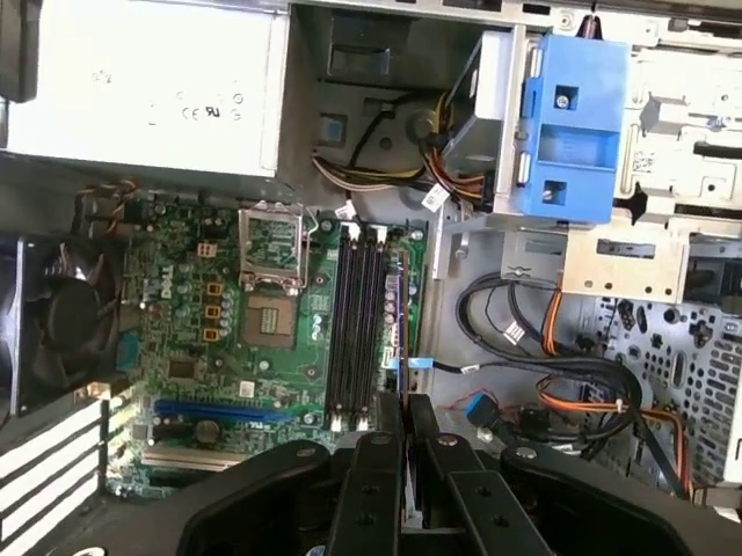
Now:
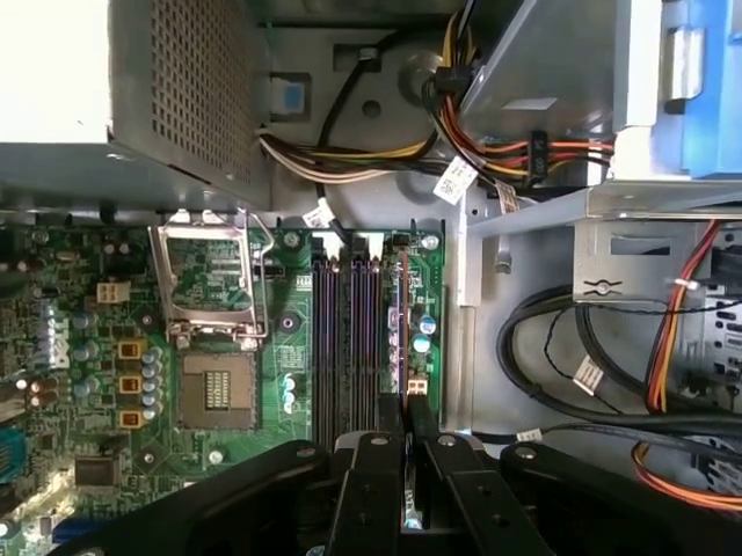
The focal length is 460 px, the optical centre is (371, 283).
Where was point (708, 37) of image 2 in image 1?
[531, 159]
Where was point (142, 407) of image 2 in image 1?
[218, 327]
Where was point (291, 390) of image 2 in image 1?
[318, 324]
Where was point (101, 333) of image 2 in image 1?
[194, 277]
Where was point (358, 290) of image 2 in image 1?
[368, 262]
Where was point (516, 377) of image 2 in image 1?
[467, 329]
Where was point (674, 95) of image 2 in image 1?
[519, 180]
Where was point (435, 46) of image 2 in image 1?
[432, 105]
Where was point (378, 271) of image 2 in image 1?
[381, 251]
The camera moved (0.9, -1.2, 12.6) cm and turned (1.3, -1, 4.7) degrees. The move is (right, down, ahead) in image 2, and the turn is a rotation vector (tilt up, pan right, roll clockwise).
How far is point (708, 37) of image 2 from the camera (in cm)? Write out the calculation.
Match in image 1: (531, 159)
Lens distortion: small
With the camera's turn undone = (531, 159) rotated by (-1.3, 1, -4.7) degrees = (529, 156)
Shift in x = 529 − 708 = -179 px
Pixels from centre = 529 − 371 = 158 px
Depth = (focal length × move right − pixels from centre × move ahead) ÷ shift = (460 × 0.9 − 158 × 12.6) ÷ (-179) = (414 − 1990.8) ÷ (-179) = -1576.8 ÷ (-179) = 8.8 cm
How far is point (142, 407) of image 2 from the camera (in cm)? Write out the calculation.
Match in image 1: (218, 327)
Lens distortion: small
With the camera's turn undone = (218, 327) rotated by (-1.3, 1, -4.7) degrees = (231, 349)
Shift in x = 231 − 142 = 89 px
Pixels from centre = 231 − 371 = -140 px
Depth = (focal length × move right − pixels from centre × move ahead) ÷ shift = (460 × 0.9 − (-140) × 12.6) ÷ 89 = (414 − (-1764)) ÷ 89 = 2178 ÷ 89 = 24.5 cm
